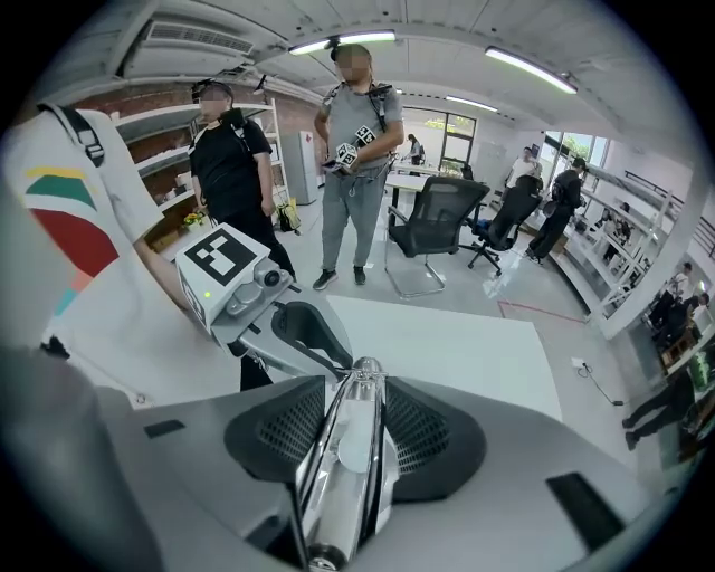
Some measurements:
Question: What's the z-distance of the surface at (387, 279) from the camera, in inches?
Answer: 68.7 in

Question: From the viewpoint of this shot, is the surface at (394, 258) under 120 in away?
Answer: yes

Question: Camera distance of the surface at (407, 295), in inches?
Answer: 62.2 in

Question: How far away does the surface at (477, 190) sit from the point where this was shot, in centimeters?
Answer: 86.0 cm

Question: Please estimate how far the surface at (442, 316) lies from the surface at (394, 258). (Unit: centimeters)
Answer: 164.6 cm

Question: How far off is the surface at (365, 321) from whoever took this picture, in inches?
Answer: 16.7 in

